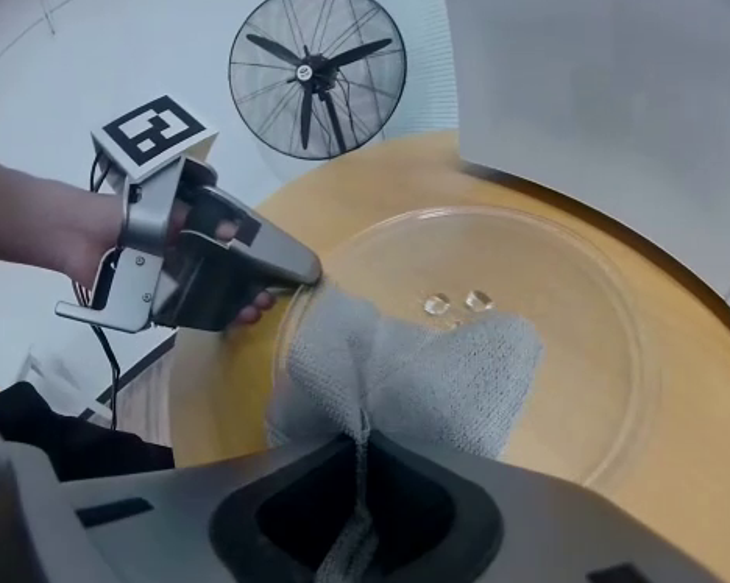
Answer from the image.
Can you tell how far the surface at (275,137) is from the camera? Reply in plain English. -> Relative to the camera, the surface at (275,137) sits at a depth of 99.5 cm.
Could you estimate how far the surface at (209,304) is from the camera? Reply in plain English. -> Measured from the camera, the surface at (209,304) is 16.8 cm away.
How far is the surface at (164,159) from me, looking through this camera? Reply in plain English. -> The distance between the lens and the surface at (164,159) is 10.6 cm.
